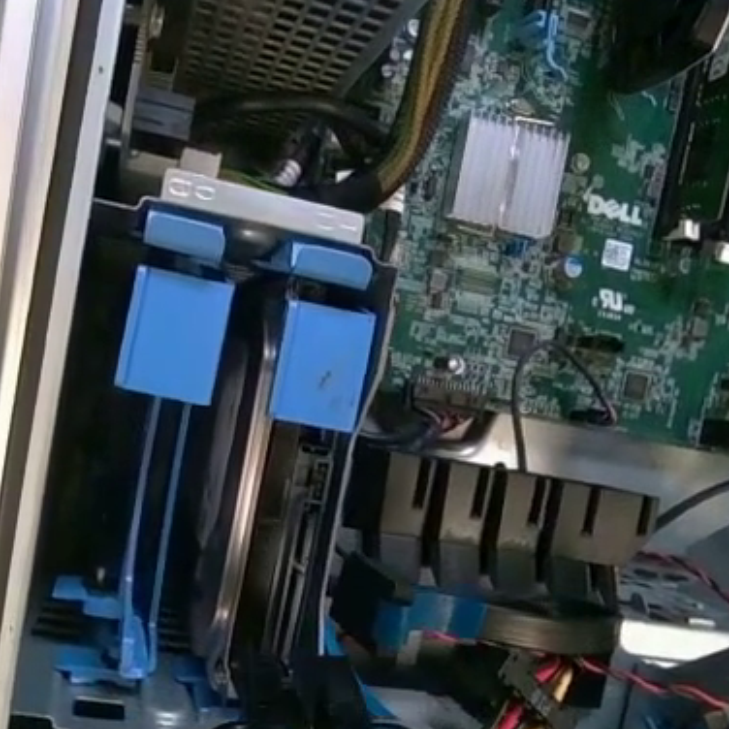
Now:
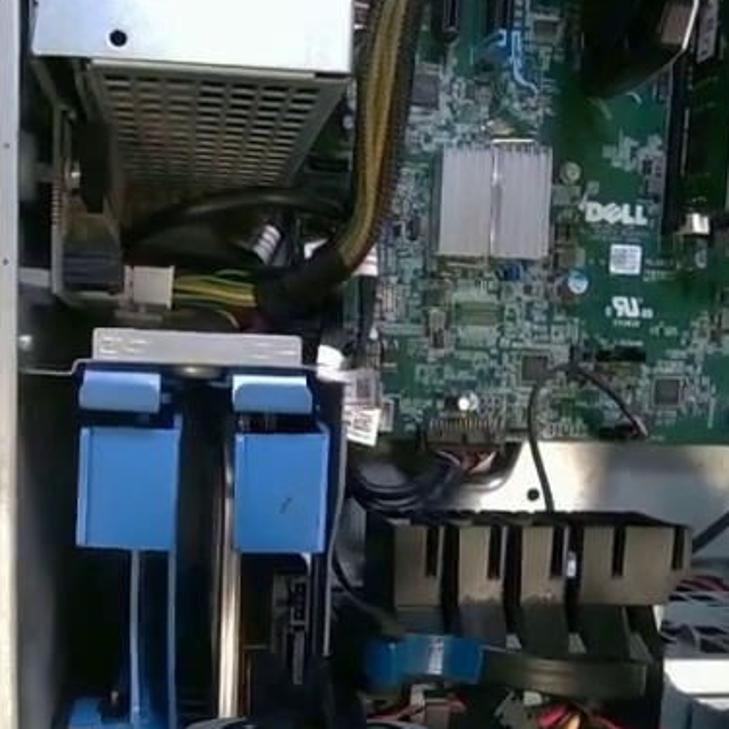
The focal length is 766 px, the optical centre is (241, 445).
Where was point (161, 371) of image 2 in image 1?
[224, 226]
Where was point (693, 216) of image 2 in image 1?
[685, 221]
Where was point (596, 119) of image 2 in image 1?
[609, 118]
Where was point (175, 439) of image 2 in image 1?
[228, 295]
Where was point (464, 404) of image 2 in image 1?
[453, 365]
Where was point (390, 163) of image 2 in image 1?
[440, 99]
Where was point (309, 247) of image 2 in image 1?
[340, 174]
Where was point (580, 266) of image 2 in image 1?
[576, 253]
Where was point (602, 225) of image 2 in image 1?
[600, 219]
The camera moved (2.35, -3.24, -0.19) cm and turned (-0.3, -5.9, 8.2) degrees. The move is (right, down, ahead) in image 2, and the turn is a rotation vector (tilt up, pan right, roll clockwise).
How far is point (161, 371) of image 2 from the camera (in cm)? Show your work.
Same point in image 1: (224, 226)
Lens distortion: small
With the camera's turn undone = (224, 226) rotated by (0.3, 5.9, -8.2) degrees = (271, 220)
Parallax in y = 220 − 371 = -151 px
Pixels from centre = 220 − 445 = -225 px
Depth = (focal length × move down − pixels from centre × move ahead) ÷ parallax = (766 × (-3.24) − (-225) × (-0.19)) ÷ (-151) = (-2481.84 − 42.75) ÷ (-151) = -2524.59 ÷ (-151) = 16.7 cm
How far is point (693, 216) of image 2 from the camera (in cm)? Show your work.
Same point in image 1: (685, 221)
Lens distortion: small
With the camera's turn undone = (685, 221) rotated by (0.3, 5.9, -8.2) degrees = (758, 130)
Parallax in y = 130 − 216 = -86 px
Pixels from centre = 130 − 445 = -315 px
Depth = (focal length × move down − pixels from centre × move ahead) ÷ parallax = (766 × (-3.24) − (-315) × (-0.19)) ÷ (-86) = (-2481.84 − 59.85) ÷ (-86) = -2541.69 ÷ (-86) = 29.6 cm
